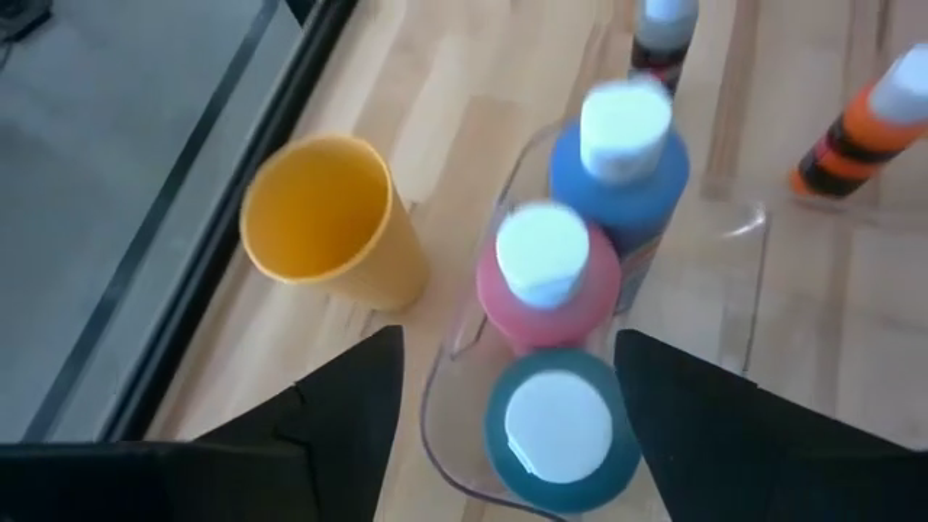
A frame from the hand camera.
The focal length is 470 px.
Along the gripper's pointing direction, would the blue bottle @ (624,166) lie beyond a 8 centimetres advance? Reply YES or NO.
NO.
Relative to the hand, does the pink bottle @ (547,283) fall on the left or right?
Right for the pink bottle @ (547,283).
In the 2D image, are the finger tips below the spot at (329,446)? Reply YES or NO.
NO.
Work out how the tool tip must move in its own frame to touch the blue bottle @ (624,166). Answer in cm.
Move the gripper 3.9 centimetres to the right, 3.5 centimetres up and 5.2 centimetres forward.
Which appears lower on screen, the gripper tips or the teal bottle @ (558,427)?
In the camera image, the teal bottle @ (558,427) appears lower than the gripper tips.
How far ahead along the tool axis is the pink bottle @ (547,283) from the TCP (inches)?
1.1 inches more.
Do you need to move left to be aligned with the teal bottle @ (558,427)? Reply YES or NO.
NO.
